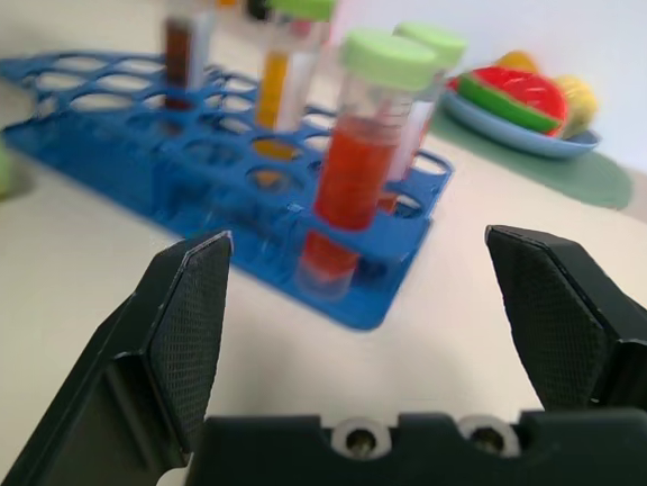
### Quick one: depth of the spot at x=176, y=402? In m, please. Tell me briefly.
Seen from the camera, the spot at x=176, y=402 lies at a depth of 0.068 m.

### Quick one: depth of the spot at x=280, y=25? In m, please. Tell me briefly.
Seen from the camera, the spot at x=280, y=25 lies at a depth of 0.224 m.

### Quick one: depth of the spot at x=238, y=230? In m, please. Tell me briefly.
Seen from the camera, the spot at x=238, y=230 lies at a depth of 0.228 m.

### Quick one: depth of the spot at x=209, y=33? In m, please. Tell me briefly.
Seen from the camera, the spot at x=209, y=33 lies at a depth of 0.255 m.

### Quick one: depth of the spot at x=594, y=90? In m, please. Tell me briefly.
Seen from the camera, the spot at x=594, y=90 lies at a depth of 0.574 m.

### Quick one: depth of the spot at x=28, y=75? In m, please. Tell me briefly.
Seen from the camera, the spot at x=28, y=75 lies at a depth of 0.226 m.

### camera to the spot at x=309, y=340 distance pls
In m, please. Tell me briefly.
Seen from the camera, the spot at x=309, y=340 lies at a depth of 0.189 m.

